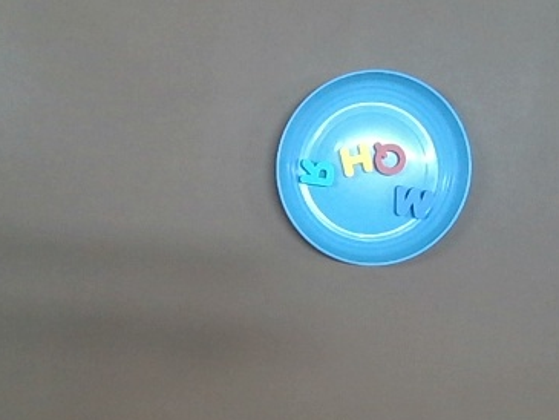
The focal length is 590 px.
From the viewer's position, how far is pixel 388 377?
637mm

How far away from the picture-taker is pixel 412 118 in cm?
61.7

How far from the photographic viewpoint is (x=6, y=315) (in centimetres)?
64.9

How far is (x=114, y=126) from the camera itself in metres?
0.63

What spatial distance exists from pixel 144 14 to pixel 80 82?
0.319 ft

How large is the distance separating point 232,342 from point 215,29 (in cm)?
33.1

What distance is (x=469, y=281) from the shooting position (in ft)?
2.06

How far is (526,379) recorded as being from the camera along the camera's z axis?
632mm

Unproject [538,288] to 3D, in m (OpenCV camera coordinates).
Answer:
(0.278, 0.085, 0.626)

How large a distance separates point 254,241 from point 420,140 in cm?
20.3

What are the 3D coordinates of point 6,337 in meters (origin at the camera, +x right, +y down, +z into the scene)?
(-0.301, 0.142, 0.650)

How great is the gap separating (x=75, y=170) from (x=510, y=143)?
1.508 ft

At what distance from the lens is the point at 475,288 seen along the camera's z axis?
2.063 ft

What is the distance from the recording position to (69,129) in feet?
2.08

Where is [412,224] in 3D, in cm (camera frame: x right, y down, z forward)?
(14.0, 1.6, 62.0)

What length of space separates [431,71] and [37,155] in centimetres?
42.3

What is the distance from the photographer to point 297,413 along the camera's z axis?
643 millimetres

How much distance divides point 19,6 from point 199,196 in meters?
0.27
